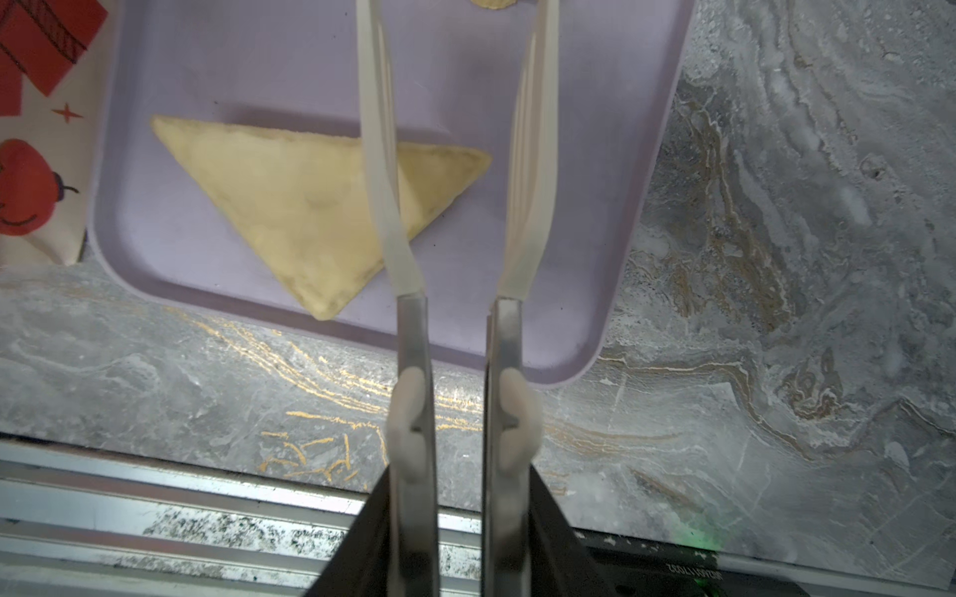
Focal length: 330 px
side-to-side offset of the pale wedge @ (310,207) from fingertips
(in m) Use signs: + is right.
-0.067
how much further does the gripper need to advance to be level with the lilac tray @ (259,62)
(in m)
0.138
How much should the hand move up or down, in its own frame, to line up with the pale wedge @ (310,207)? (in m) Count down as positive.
-0.056
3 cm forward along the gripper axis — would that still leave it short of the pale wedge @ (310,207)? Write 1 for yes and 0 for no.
1
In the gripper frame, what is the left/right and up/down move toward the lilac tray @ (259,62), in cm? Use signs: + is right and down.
(-11.0, -10.9)
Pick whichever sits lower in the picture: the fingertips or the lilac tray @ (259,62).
the fingertips
